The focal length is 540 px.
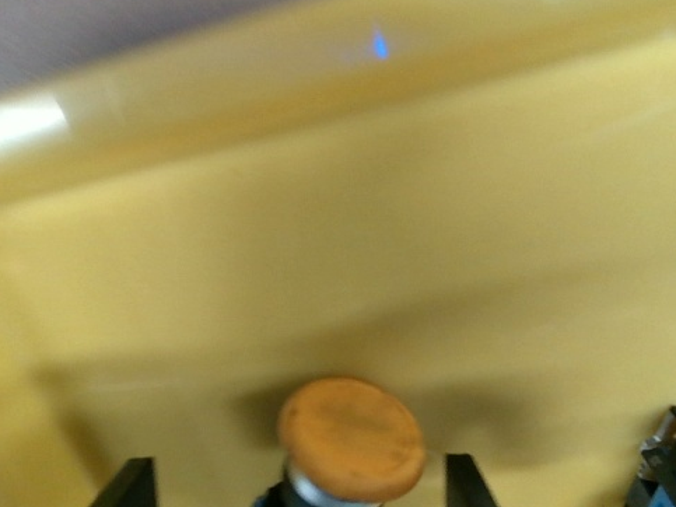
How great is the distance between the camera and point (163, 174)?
13.7 centimetres

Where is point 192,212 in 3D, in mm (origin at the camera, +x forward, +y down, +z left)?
(141, -11, 38)

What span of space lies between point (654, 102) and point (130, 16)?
0.385 ft

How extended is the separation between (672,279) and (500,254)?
4.3 centimetres

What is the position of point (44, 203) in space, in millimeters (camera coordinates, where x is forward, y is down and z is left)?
(144, -13, 79)

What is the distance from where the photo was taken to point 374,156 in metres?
0.130

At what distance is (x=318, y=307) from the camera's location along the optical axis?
0.485 feet

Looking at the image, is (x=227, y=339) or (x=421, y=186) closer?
(x=421, y=186)

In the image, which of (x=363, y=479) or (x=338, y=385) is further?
(x=338, y=385)

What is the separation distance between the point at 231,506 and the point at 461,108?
14.8 centimetres

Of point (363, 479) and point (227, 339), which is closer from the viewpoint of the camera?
point (363, 479)

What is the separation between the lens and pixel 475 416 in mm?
156

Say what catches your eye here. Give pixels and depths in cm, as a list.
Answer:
- yellow tray (305, 214): 13.8 cm
- yellow-orange cap (349, 437): 13.6 cm

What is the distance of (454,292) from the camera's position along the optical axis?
5.57 inches

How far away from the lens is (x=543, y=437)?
156mm

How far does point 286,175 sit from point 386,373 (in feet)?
0.205

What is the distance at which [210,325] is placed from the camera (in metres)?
0.154

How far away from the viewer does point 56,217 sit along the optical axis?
146 mm
